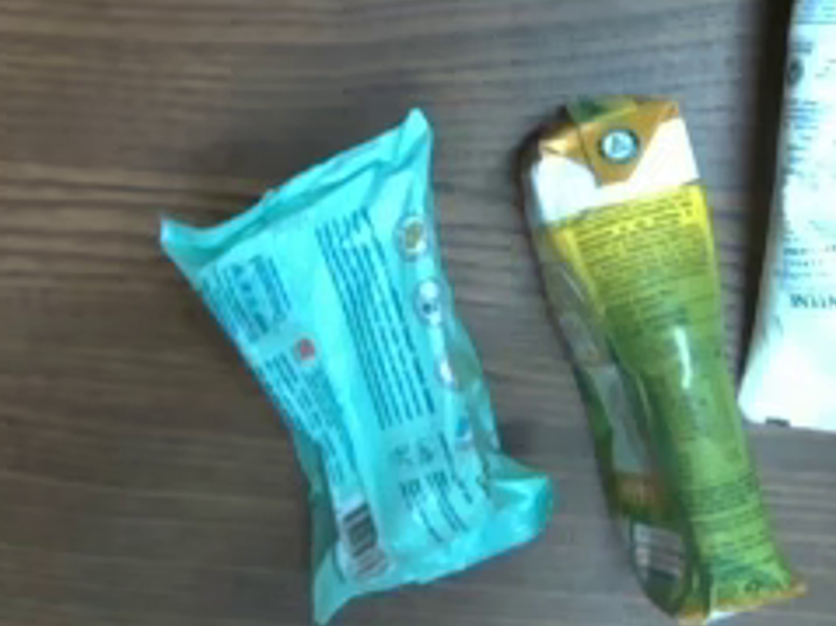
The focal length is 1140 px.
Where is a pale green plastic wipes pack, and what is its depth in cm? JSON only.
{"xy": [320, 274], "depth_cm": 31.6}
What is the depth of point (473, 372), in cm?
32.5
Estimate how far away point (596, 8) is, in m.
0.346
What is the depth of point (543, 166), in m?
0.295
